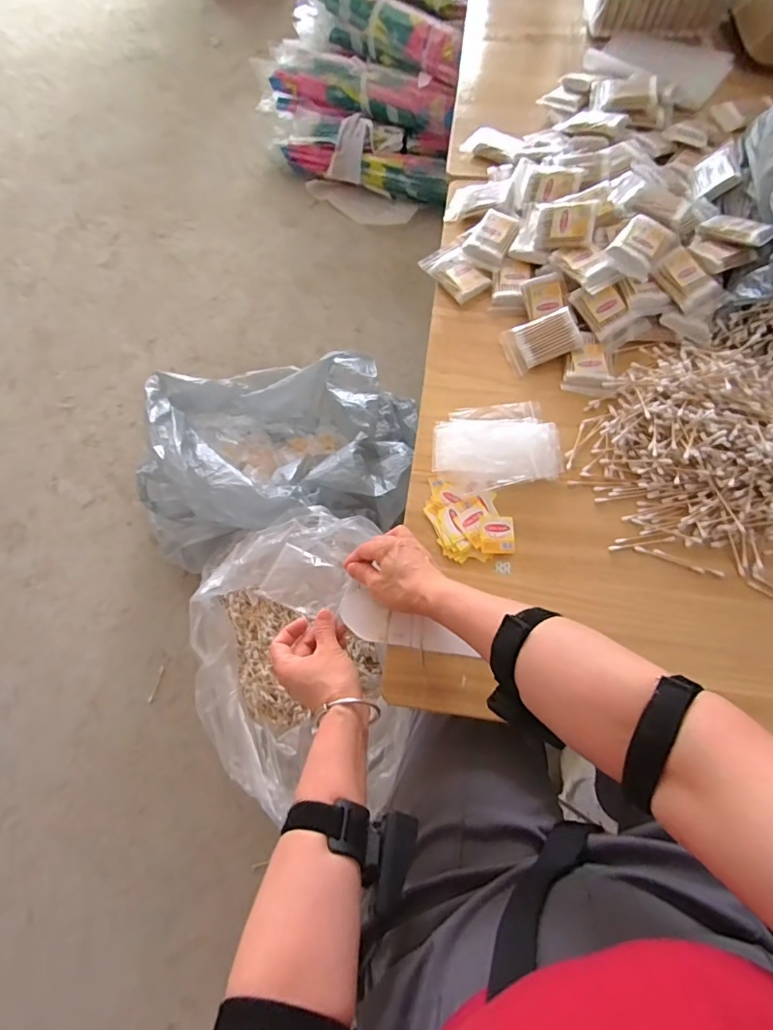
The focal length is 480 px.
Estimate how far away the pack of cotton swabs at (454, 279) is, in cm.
62.7
